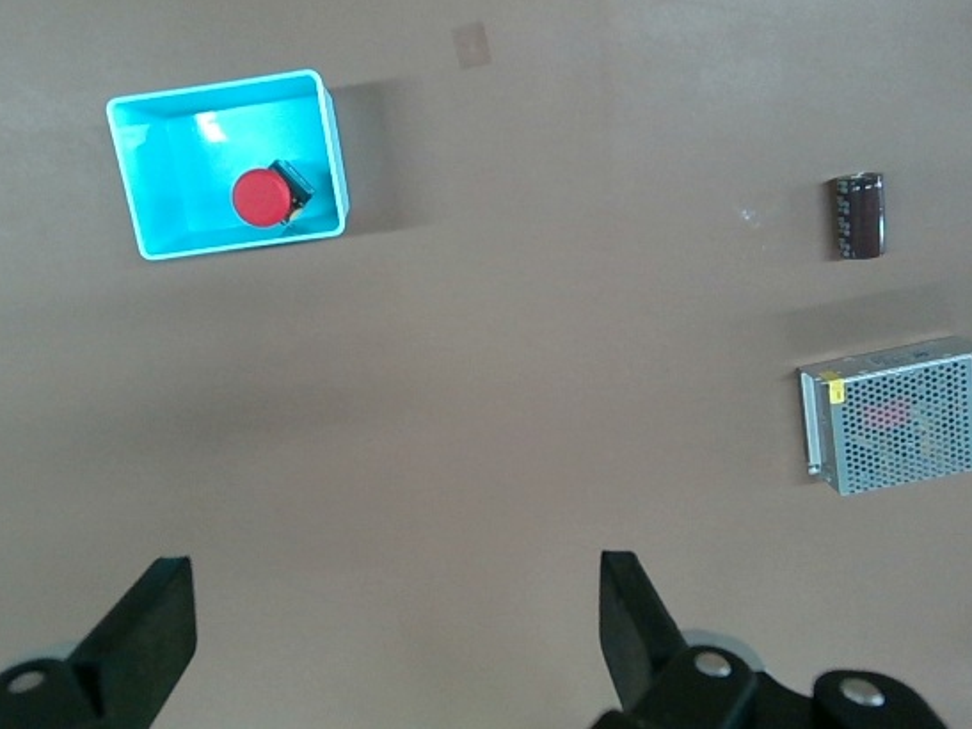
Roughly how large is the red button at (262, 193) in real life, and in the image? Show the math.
Actual size ~ 3.7 cm
Edge pixels: (262, 169), (262, 226)
Size in pixels = 226 - 169 = 57 px
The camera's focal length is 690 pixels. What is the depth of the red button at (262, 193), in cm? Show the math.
Distance from the camera = focal length * actual size / size in pixels = 690 * 3.7 / 57 = 44.8 cm
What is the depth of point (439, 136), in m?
0.52
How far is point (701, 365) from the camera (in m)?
0.55
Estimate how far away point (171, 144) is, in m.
0.52
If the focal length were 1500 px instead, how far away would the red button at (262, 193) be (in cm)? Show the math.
Distance from the camera = focal length * actual size / size in pixels = 1500 * 3.7 / 57 = 97.4 cm
